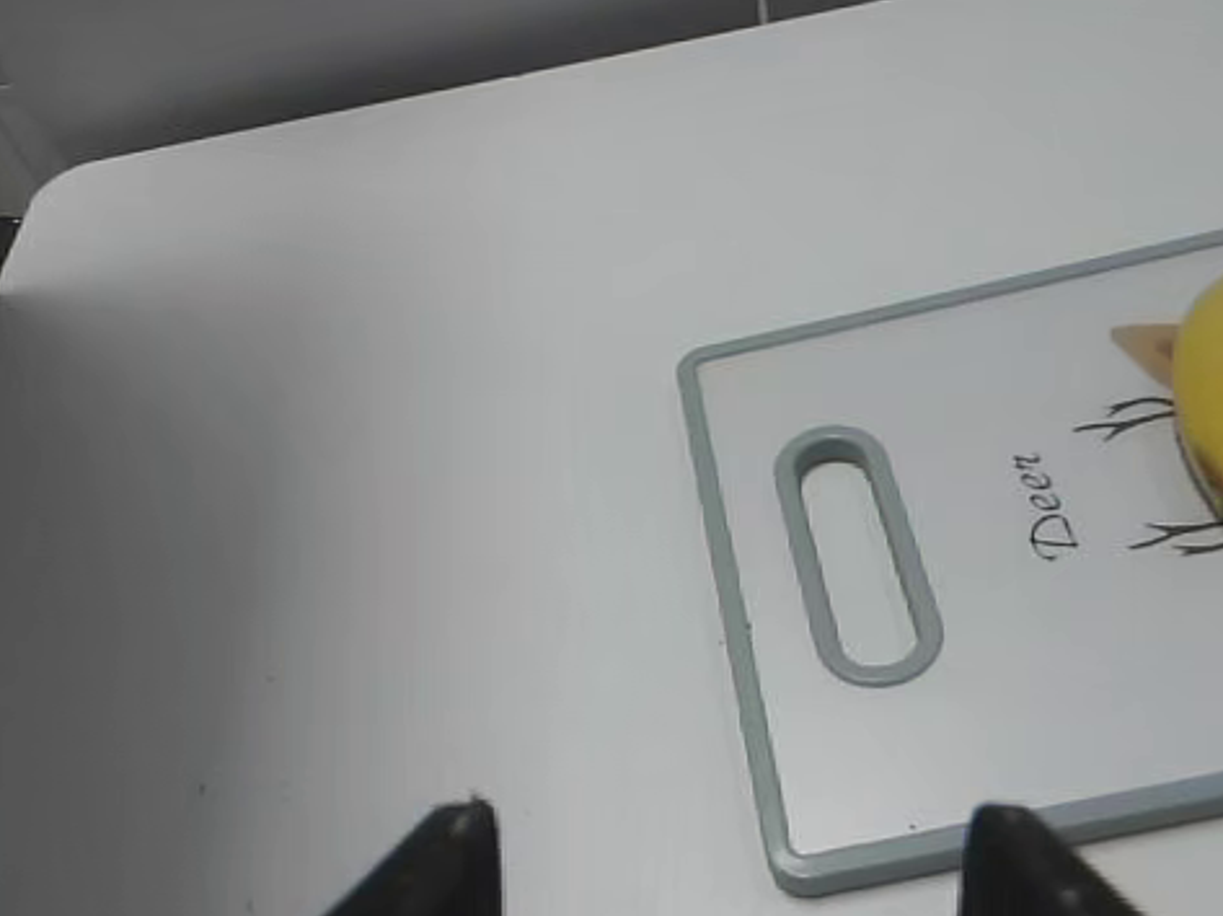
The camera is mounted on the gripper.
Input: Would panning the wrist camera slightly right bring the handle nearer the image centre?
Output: yes
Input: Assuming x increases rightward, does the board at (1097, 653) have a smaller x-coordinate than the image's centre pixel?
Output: no
